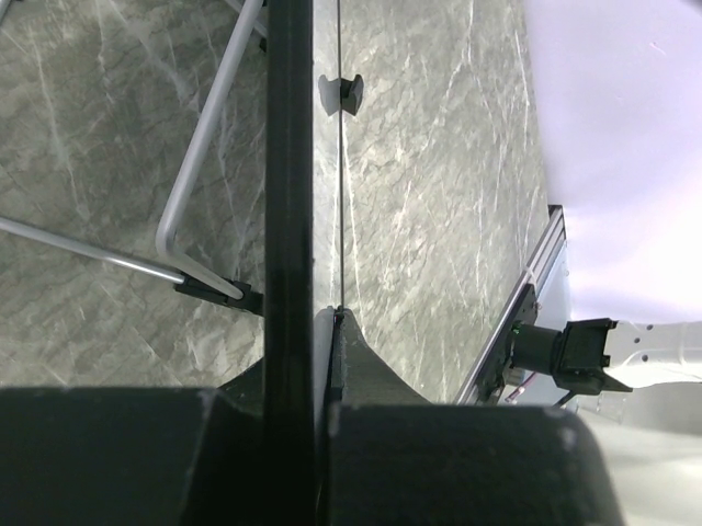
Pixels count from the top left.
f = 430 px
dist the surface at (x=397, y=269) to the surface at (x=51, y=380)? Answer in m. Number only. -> 0.267
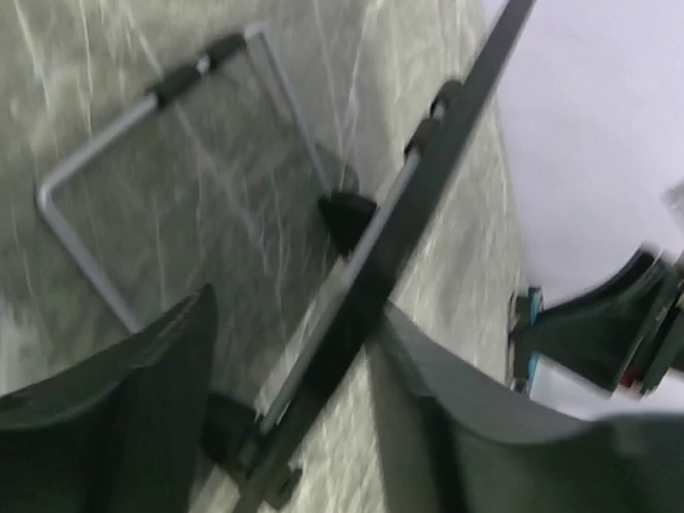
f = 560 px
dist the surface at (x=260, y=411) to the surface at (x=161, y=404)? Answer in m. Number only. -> 0.191
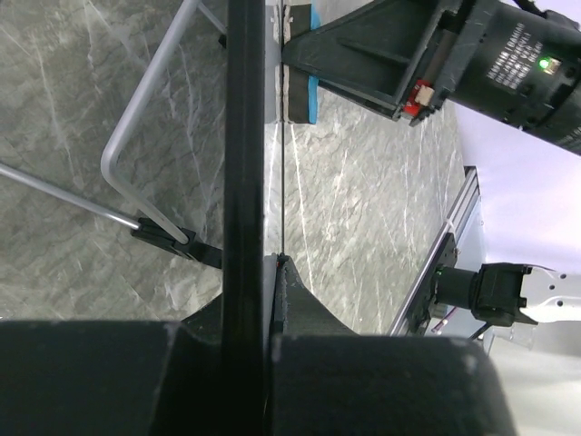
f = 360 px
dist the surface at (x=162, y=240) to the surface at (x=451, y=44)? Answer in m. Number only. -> 0.204
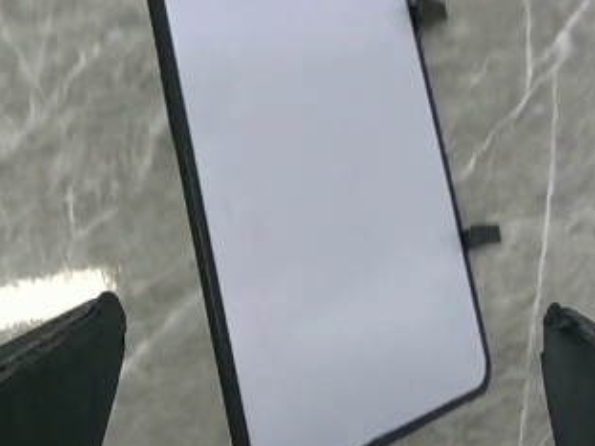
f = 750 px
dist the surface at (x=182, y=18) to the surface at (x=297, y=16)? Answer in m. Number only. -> 0.071
